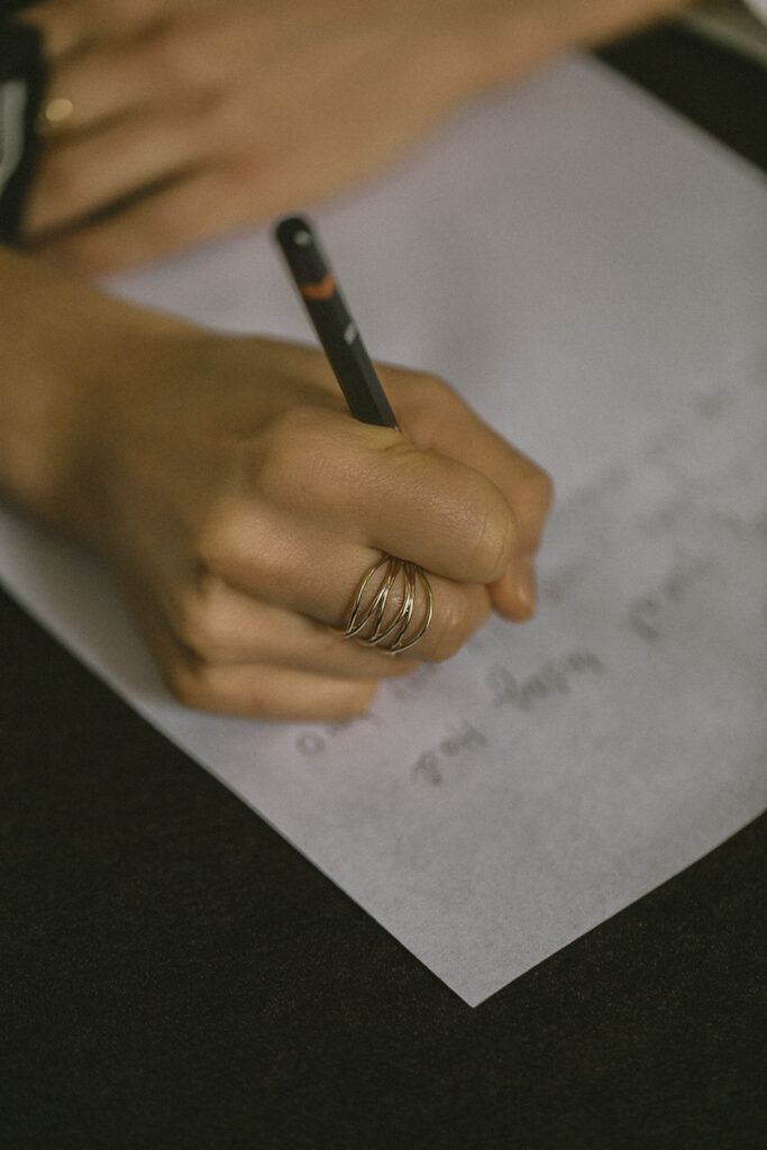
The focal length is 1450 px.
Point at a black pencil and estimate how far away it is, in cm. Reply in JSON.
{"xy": [332, 322], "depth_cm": 30.2}
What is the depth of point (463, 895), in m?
0.33
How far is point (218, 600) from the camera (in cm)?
33.5
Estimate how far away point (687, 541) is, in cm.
38.7
